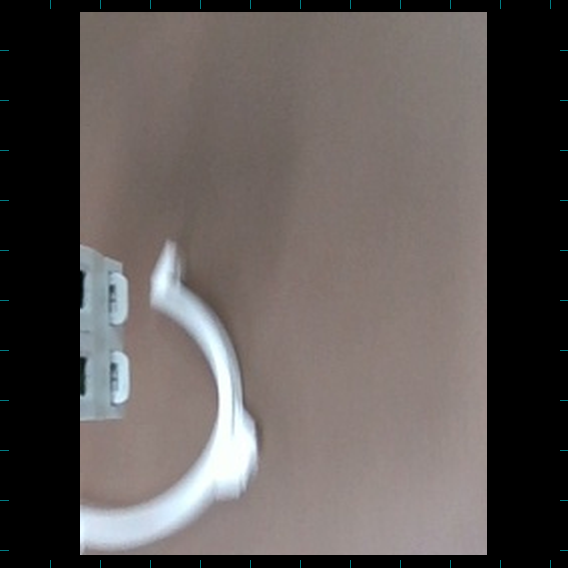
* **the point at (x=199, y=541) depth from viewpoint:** 35 cm
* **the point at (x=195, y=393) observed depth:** 36 cm
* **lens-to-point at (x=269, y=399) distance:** 35 cm
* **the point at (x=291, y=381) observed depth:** 35 cm
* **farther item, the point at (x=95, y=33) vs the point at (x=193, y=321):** The point at (x=95, y=33)
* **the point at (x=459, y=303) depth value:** 35 cm
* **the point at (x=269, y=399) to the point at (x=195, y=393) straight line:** 4 cm
